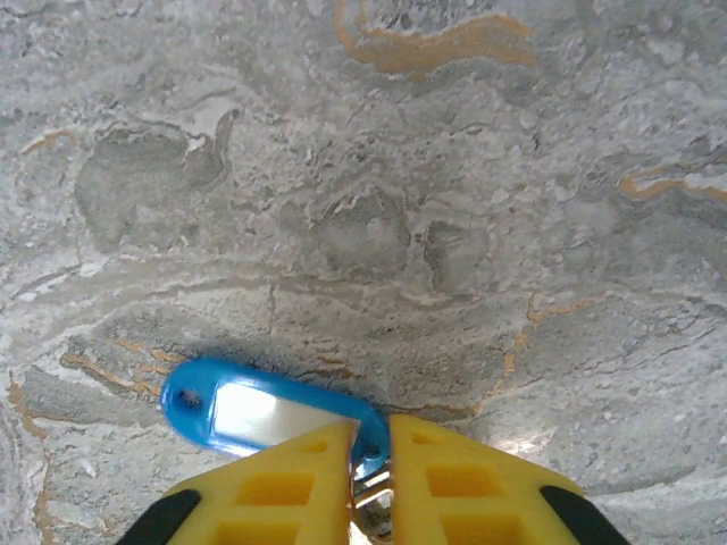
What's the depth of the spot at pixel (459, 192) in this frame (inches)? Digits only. 3.2
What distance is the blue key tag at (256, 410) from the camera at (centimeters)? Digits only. 9.0
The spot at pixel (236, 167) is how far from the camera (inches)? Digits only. 3.2
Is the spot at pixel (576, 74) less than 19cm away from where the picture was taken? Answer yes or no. Yes.
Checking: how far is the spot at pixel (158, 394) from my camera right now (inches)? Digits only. 3.7
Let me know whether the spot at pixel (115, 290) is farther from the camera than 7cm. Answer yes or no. Yes.
